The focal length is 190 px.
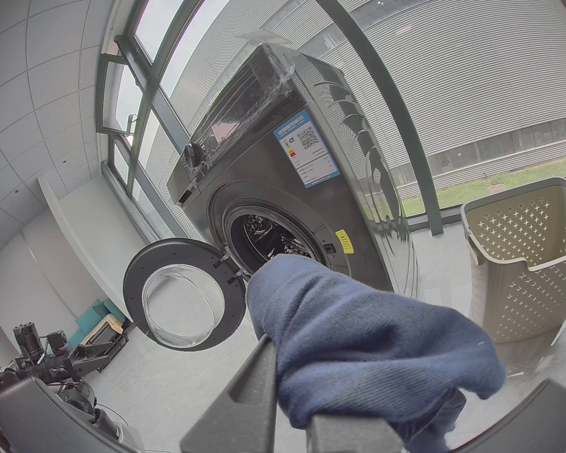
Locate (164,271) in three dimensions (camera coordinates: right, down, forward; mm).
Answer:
(-396, 147, 549)

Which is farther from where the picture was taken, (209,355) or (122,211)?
(122,211)

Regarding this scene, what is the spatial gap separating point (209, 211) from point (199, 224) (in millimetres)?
119

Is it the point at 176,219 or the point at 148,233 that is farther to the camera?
the point at 148,233

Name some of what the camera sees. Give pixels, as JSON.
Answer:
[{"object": "basket", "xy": [538, 254]}]

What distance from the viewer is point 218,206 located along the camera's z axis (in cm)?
50.6

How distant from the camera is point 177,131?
4.618 ft

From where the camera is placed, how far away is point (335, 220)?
0.320m

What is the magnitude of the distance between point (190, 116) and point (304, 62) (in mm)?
1504

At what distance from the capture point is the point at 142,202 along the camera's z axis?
3.042 metres

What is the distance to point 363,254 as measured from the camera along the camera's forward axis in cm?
32.6

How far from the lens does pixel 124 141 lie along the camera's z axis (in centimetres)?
219.9

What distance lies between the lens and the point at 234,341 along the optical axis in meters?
0.940

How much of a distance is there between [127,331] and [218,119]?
3.505 m

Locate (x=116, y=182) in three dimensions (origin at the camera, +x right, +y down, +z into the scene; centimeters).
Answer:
(-341.0, -93.6, 299.8)

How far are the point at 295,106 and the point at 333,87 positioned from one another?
0.190 metres

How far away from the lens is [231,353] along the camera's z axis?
34.21 inches

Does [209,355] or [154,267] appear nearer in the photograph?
[154,267]
